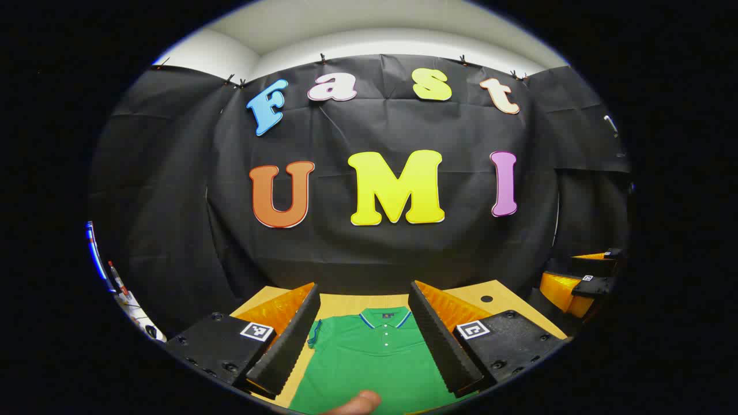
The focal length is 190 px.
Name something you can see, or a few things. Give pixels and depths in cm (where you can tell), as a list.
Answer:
- green polo shirt [375, 360]
- wooden table [346, 302]: 60.7 cm

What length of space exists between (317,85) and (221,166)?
0.626 metres

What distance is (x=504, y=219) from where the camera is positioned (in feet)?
1.954

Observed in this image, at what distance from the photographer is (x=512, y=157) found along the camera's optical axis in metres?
0.572

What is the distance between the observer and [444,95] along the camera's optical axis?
0.643m

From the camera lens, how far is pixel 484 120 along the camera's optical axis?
602 millimetres

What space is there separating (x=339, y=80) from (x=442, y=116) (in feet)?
1.713

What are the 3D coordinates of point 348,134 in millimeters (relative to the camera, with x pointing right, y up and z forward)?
(-78, 332, 657)

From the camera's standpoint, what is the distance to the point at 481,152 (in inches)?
23.60

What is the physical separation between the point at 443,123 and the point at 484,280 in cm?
79.0

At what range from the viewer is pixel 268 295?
1.957 feet

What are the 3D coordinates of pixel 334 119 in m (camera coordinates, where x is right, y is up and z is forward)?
(-0.138, 0.419, 0.659)

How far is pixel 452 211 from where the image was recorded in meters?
0.611

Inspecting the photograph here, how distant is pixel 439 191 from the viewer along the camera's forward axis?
620 mm

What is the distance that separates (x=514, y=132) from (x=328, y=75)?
3.131 ft
